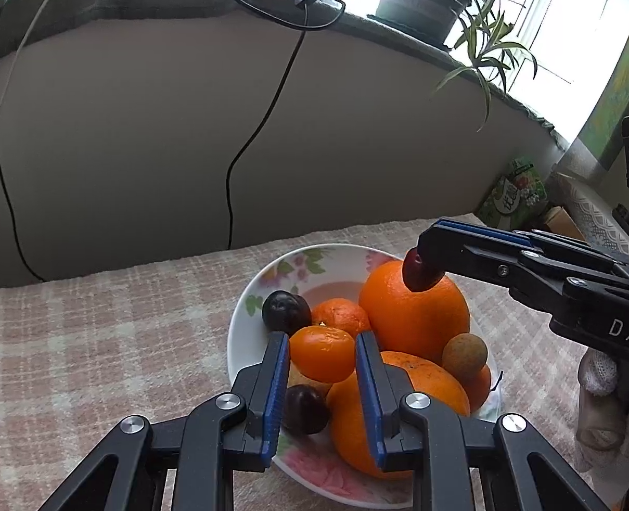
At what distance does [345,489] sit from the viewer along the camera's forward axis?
115 mm

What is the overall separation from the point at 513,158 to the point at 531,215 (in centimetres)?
15.7

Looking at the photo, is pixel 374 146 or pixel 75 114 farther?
pixel 374 146

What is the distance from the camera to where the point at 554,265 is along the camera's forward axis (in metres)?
0.092

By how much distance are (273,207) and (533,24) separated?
2.082 metres

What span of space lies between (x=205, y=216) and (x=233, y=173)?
62 millimetres

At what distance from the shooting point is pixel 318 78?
12.15 inches

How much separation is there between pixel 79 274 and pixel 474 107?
650 millimetres

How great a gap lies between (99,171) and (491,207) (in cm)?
83.5

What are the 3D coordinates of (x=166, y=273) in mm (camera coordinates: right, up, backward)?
(-106, -13, -211)

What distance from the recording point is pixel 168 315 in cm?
18.7

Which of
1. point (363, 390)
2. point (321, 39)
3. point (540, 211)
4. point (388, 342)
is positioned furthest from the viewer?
point (540, 211)

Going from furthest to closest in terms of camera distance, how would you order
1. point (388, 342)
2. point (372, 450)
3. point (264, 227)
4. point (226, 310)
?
1. point (264, 227)
2. point (226, 310)
3. point (388, 342)
4. point (372, 450)

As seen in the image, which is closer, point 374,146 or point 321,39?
point 321,39

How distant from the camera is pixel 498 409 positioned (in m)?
0.165

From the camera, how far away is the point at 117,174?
0.260m

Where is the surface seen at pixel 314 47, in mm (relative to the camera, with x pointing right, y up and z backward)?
(-1, 214, -279)

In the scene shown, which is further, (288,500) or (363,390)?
(288,500)

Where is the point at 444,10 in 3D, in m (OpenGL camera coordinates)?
(0.189, 0.364, -0.342)

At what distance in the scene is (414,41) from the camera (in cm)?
32.7

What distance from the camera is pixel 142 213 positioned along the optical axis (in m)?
0.304

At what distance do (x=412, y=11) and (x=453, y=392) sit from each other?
0.487m

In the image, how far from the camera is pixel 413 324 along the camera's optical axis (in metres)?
0.170
